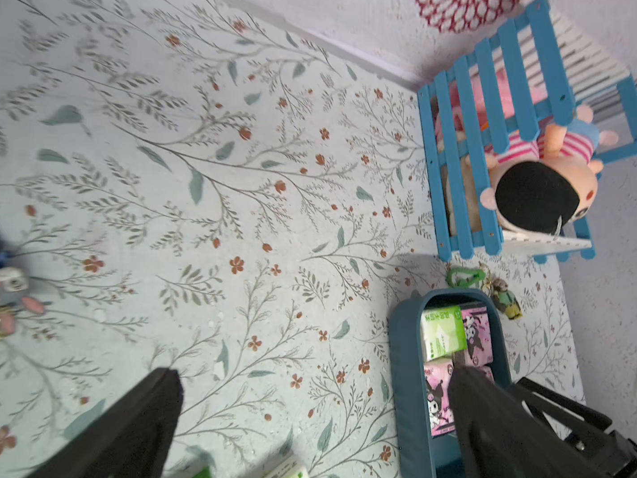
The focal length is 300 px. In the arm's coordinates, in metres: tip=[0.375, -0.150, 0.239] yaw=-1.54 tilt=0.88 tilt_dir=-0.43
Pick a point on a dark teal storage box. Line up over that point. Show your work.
Dark teal storage box: pixel (431, 464)
Going straight down, the gripper lands at: (206, 332)
Error right in the image ≈ 0.226 m
Error up in the image ≈ -0.126 m
Image right, in the arm's axes = (cos(yaw), sin(yaw)) = (cos(-1.54), sin(-1.54)) = (0.031, -1.000)
Image up, in the arm's axes = (-sin(yaw), cos(yaw)) = (1.000, 0.031)
Move = error right × image right + error up × image up = 0.226 × (0.031, -1.000) + (-0.126) × (1.000, 0.031) = (-0.119, -0.230) m
Goal = tip + move = (0.375, -0.150) + (-0.119, -0.230) = (0.256, -0.380) m
Length of the move = √((-0.119)² + (-0.230)²) = 0.259 m
Already lined up (within 0.02 m)? 0.259 ≥ 0.02, so no
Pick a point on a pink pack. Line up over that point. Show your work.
Pink pack: pixel (440, 367)
Going straight down, the gripper lands at: (206, 332)
Error right in the image ≈ 0.263 m
Error up in the image ≈ -0.043 m
Image right, in the arm's axes = (cos(yaw), sin(yaw)) = (cos(-1.54), sin(-1.54)) = (0.031, -1.000)
Image up, in the arm's axes = (-sin(yaw), cos(yaw)) = (1.000, 0.031)
Move = error right × image right + error up × image up = 0.263 × (0.031, -1.000) + (-0.043) × (1.000, 0.031) = (-0.035, -0.264) m
Goal = tip + move = (0.375, -0.150) + (-0.035, -0.264) = (0.340, -0.414) m
Length of the move = √((-0.035)² + (-0.264)²) = 0.266 m
Already lined up (within 0.02 m)? 0.266 ≥ 0.02, so no
